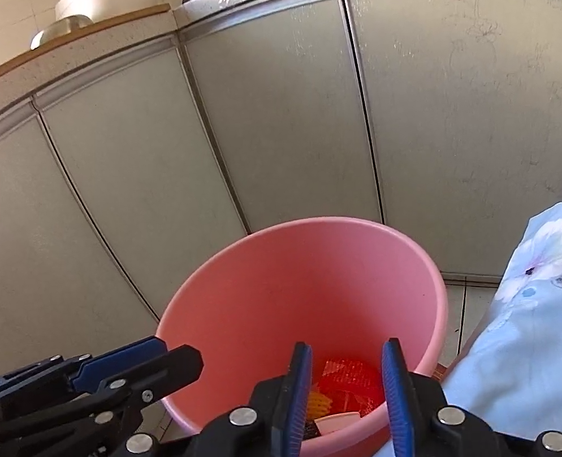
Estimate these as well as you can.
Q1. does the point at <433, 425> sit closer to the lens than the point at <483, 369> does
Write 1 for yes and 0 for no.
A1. 1

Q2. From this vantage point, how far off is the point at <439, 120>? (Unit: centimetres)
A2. 55.7 cm

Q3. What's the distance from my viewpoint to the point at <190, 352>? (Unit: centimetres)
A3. 15.6 cm

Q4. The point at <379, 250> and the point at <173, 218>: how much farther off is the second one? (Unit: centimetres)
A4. 44.1 cm

